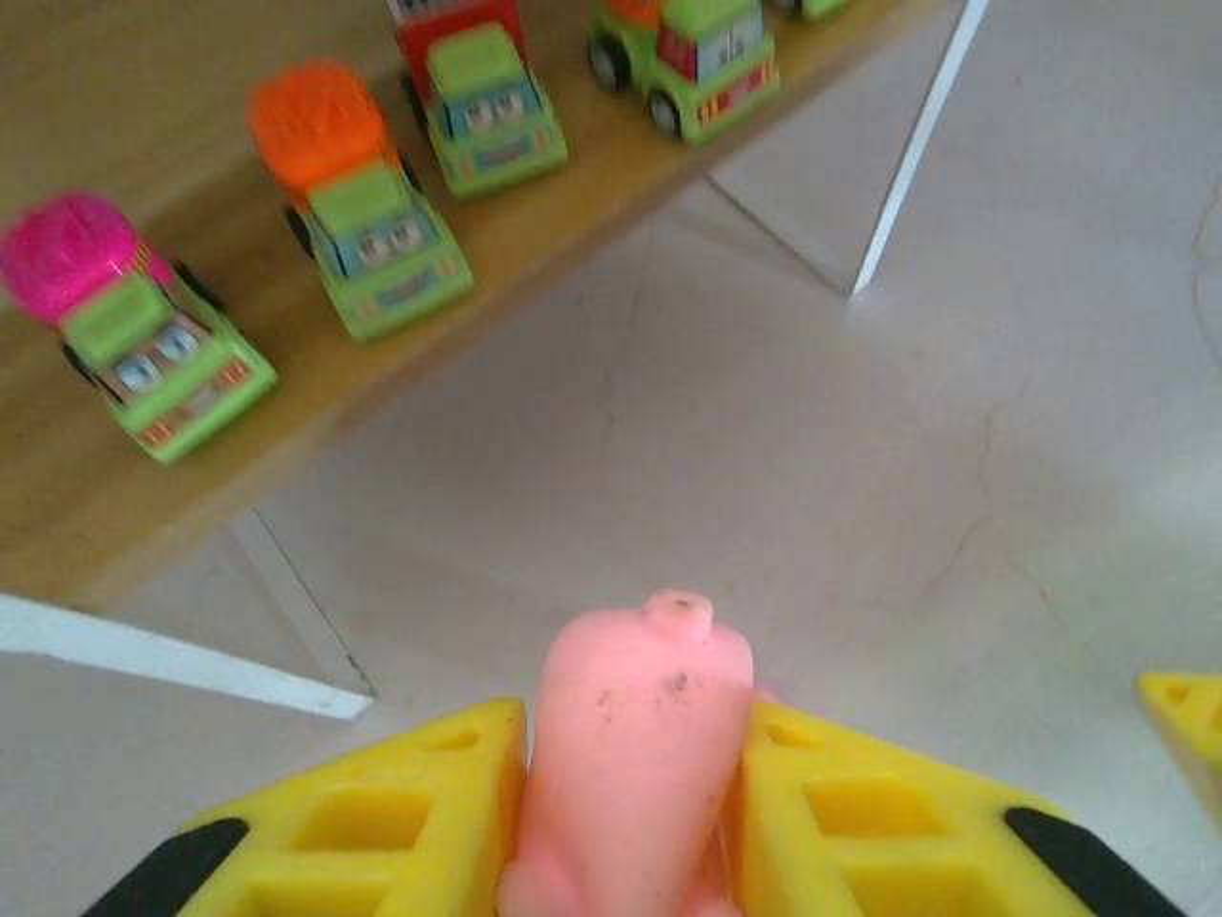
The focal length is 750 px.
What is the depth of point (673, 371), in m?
0.342
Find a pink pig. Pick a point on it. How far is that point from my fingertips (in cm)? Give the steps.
Where the fingertips would meet: pixel (624, 737), depth: about 9.4 cm
Pink pig: pixel (642, 717), depth: about 7.4 cm
Forward = object depth - fingertip depth = 7.4 - 9.4 = -2.0 cm
Right of the fingertips: about 0.1 cm
Down from the fingertips: about -0.9 cm
Distance = sqrt(forward^2 + right^2 + down^2) = sqrt((-2.0)^2 + 0.1^2 + (-0.9)^2) = 2.2 cm
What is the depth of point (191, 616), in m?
0.313
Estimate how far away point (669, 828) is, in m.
0.071
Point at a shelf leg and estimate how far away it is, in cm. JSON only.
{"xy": [961, 37], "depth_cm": 22.3}
